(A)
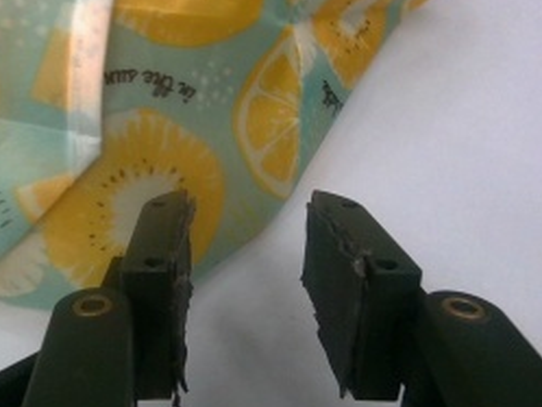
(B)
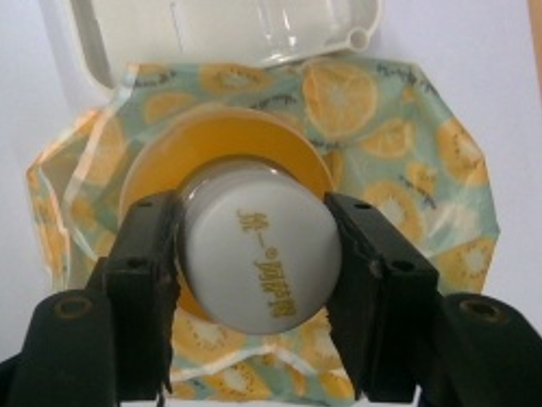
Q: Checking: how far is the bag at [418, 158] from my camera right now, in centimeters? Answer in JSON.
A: {"value_cm": 33.2}
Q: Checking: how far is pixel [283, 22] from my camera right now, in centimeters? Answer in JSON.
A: {"value_cm": 35.1}
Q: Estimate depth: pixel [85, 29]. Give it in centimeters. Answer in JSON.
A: {"value_cm": 31.1}
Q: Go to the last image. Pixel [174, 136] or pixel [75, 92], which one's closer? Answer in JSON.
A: {"value": "pixel [174, 136]"}
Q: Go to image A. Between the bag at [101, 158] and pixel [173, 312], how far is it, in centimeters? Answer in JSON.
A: {"value_cm": 4.6}
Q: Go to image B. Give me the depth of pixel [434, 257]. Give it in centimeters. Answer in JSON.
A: {"value_cm": 31.8}
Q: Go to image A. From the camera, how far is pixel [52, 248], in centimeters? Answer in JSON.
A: {"value_cm": 10.0}
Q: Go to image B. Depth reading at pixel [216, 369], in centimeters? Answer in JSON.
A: {"value_cm": 29.2}
